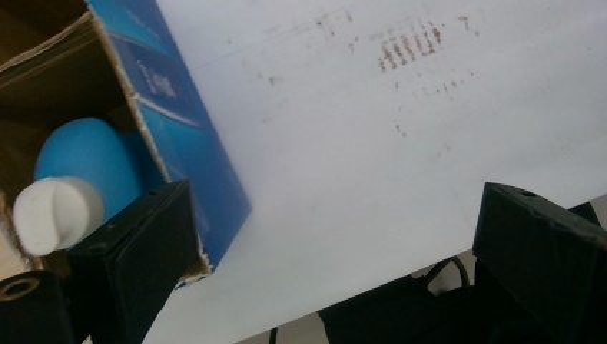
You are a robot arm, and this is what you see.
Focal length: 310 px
Q1. If I'm looking through this camera, how far away is the spot at pixel x=103, y=242?
[A] 0.06 m
[B] 0.11 m
[C] 0.19 m
A1. A

Q2. The blue bottle at x=89, y=162 — depth?
[A] 0.34 m
[B] 0.16 m
A2. B

Q3. Report the depth difference of the spot at pixel x=284, y=218 with respect to the blue box at x=182, y=135.
[A] 0.21 m
[B] 0.13 m
[C] 0.08 m
[D] 0.05 m
A3. B

